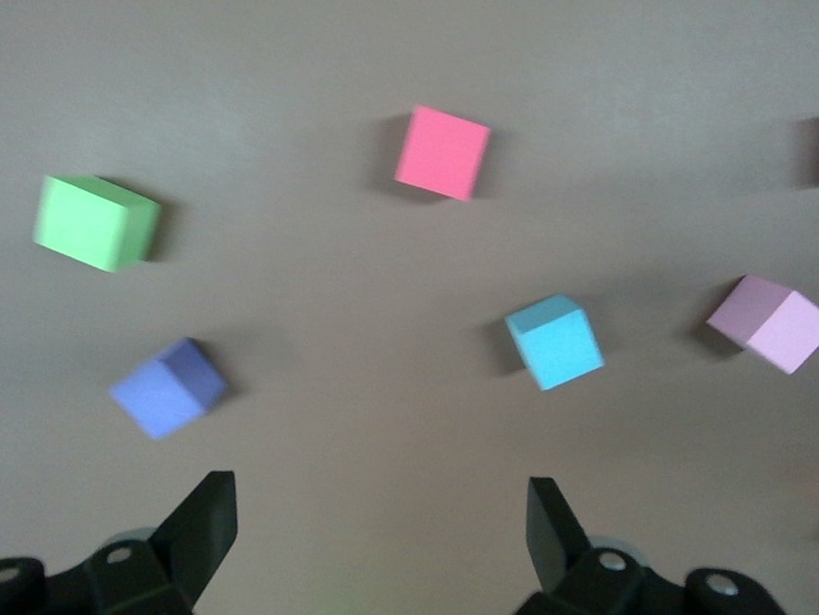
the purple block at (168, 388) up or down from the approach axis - down
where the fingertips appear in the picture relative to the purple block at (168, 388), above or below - below
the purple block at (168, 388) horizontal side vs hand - left
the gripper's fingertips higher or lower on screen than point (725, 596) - higher
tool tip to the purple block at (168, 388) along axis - 27.8cm
